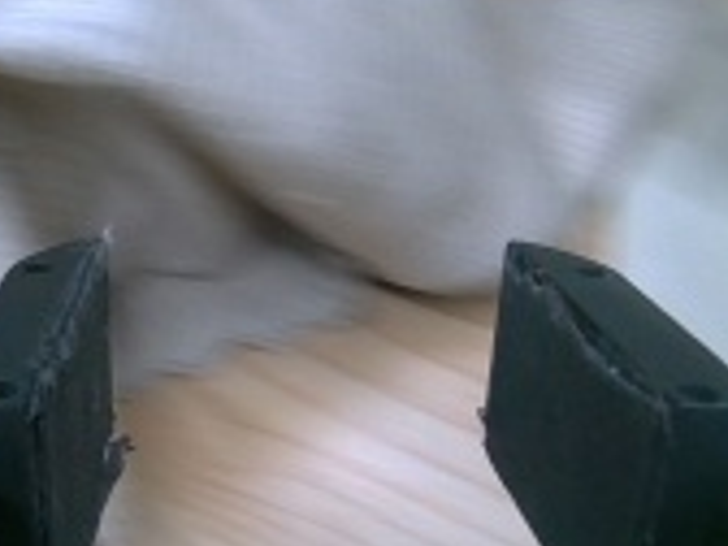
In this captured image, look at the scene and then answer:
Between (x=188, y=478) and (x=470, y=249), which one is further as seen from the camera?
(x=470, y=249)

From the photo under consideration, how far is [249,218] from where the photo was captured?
17.0cm

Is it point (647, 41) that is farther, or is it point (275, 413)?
point (647, 41)

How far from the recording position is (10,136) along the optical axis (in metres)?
0.14

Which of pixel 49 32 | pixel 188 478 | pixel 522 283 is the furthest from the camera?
pixel 188 478

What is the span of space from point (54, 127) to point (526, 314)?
8.2 centimetres

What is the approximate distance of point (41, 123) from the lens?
0.14 meters

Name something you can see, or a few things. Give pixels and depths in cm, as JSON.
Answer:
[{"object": "cloth", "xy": [288, 114], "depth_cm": 14.7}]

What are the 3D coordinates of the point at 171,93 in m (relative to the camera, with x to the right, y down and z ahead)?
(-0.029, -0.027, 0.136)

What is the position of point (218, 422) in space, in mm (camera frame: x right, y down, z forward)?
(-26, 26, 163)

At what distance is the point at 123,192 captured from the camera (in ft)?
0.51

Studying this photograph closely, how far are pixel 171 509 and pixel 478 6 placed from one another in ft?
0.37

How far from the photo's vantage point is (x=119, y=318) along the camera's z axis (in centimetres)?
16.6

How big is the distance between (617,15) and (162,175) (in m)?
0.13

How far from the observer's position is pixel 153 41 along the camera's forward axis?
0.448ft

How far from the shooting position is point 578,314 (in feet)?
0.31

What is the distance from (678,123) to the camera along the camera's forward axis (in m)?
0.22

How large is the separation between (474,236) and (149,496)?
0.07 meters
